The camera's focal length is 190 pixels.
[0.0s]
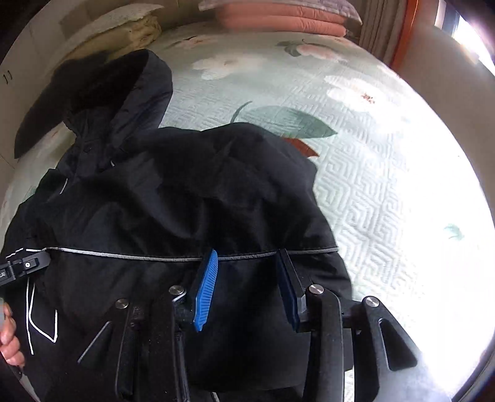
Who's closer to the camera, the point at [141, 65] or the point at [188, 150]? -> The point at [188, 150]
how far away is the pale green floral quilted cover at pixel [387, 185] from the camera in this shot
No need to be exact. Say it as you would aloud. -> Twenty centimetres
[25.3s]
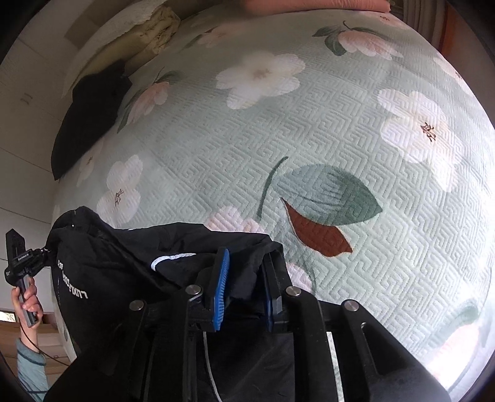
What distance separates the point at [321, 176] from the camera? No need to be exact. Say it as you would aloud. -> Twenty-three centimetres
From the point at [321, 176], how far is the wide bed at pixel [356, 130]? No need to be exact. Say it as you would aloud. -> Ten centimetres
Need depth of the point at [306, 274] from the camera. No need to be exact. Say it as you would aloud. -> Twenty-one centimetres
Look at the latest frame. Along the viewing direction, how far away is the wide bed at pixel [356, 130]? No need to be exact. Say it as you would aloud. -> Twenty-three centimetres
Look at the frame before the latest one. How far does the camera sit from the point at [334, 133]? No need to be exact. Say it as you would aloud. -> Twenty-four centimetres
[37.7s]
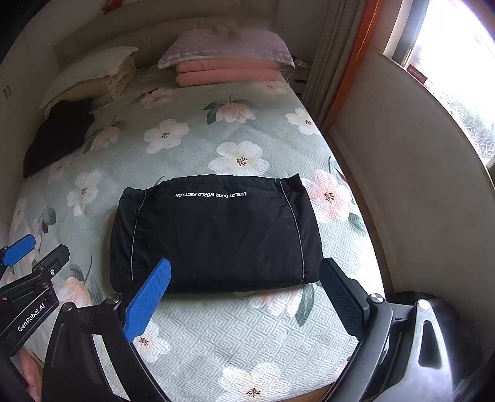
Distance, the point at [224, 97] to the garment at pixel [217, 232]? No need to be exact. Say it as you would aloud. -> Seventy-one centimetres
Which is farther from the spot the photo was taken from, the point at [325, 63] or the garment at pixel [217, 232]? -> The point at [325, 63]
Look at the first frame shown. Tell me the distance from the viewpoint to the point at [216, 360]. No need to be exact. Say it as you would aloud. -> Ten centimetres
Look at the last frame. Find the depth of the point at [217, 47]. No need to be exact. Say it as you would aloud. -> Seventy-two centimetres
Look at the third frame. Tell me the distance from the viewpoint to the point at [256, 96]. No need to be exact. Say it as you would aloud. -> Eighty-four centimetres
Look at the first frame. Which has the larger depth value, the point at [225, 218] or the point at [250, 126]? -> The point at [250, 126]
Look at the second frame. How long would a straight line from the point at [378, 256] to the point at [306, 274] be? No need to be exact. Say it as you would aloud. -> Ten centimetres
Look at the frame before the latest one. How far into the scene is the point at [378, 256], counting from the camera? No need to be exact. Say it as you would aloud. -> Nineteen centimetres
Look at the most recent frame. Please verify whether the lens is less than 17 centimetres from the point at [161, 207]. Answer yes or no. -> No
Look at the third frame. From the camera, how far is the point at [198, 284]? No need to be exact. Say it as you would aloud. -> Thirty-eight centimetres
